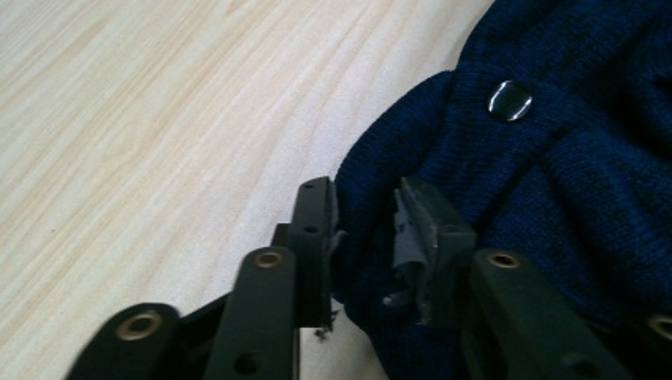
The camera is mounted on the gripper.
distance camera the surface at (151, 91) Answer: 0.155 m
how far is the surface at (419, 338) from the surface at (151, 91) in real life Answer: 0.150 m
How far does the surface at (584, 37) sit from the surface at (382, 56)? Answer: 0.070 m
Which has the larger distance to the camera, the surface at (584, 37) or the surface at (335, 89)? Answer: the surface at (335, 89)
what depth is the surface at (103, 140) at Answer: 0.151 m
